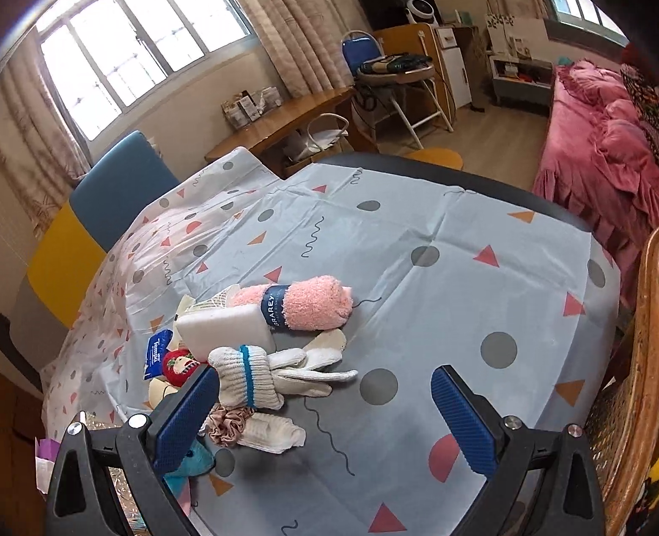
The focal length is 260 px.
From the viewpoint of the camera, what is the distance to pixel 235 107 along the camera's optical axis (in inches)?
40.17

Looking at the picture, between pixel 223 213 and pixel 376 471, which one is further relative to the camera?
pixel 223 213

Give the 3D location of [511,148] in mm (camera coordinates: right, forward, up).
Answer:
(1046, 1117, 713)

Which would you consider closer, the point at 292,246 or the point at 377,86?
the point at 292,246

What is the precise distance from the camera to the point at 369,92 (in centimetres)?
124.3

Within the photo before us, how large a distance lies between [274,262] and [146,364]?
0.793 feet

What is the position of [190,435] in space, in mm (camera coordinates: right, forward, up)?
(-53, 72, -62)

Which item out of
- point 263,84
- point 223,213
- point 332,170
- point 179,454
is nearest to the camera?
point 179,454

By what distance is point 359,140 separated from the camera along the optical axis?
98.6cm

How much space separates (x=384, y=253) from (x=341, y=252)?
5.4cm

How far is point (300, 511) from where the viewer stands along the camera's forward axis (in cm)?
13.5

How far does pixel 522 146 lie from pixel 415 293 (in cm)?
156.6

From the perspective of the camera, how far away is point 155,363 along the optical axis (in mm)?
274

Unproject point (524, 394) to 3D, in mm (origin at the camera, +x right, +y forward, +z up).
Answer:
(145, 134, -89)

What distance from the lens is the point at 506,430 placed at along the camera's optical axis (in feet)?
0.181

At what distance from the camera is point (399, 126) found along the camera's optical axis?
1550mm

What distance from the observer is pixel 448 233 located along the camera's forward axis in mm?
257

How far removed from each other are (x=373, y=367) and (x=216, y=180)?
2.147 feet

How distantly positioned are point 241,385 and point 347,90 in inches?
40.00

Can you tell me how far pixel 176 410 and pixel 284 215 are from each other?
0.361m

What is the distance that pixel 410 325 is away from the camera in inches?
8.37

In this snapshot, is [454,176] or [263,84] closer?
[454,176]

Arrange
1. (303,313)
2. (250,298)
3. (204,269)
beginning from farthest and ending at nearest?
(204,269) > (250,298) > (303,313)
